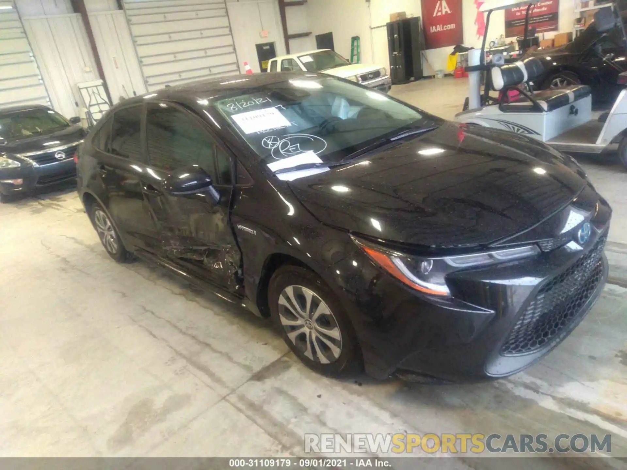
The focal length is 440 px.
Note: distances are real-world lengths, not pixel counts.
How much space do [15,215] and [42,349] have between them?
4366 millimetres

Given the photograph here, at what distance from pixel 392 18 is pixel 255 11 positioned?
15.3ft

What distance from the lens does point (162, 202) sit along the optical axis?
2.66 metres

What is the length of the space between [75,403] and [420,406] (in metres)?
1.78

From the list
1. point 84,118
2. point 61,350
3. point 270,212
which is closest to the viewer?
point 270,212

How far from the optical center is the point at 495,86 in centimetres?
450

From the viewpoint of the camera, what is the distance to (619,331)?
2152 millimetres

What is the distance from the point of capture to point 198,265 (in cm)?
263

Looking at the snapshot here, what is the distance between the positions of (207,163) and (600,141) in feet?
12.0

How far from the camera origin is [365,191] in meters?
1.84

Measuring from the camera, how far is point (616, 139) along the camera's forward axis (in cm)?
404

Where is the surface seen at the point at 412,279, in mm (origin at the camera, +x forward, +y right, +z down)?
(1575, 358, 162)

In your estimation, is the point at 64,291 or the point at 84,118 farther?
the point at 84,118

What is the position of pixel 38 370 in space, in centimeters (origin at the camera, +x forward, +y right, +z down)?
(265, -167, 82)

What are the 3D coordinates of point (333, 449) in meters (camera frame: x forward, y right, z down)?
(1.80, 0.08, 0.88)

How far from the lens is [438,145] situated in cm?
226

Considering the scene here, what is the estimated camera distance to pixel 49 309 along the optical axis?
133 inches

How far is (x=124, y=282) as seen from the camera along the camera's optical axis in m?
3.61

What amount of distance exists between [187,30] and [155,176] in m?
12.5

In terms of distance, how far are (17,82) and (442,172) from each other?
1213 cm

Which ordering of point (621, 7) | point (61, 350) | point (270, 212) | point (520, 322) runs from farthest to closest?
1. point (621, 7)
2. point (61, 350)
3. point (270, 212)
4. point (520, 322)

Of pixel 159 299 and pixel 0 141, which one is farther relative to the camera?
pixel 0 141
